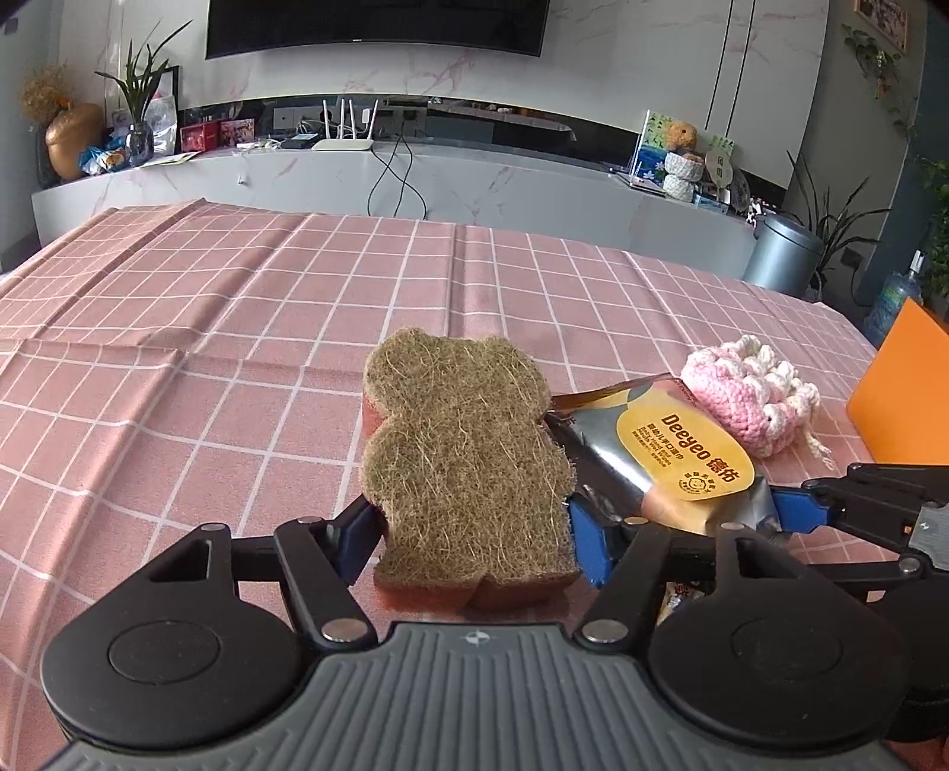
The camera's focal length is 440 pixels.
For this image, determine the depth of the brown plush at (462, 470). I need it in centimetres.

around 13.7 cm

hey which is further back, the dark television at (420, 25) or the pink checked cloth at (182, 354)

the dark television

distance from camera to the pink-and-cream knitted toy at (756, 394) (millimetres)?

around 222 mm

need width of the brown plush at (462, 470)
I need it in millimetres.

around 68 mm

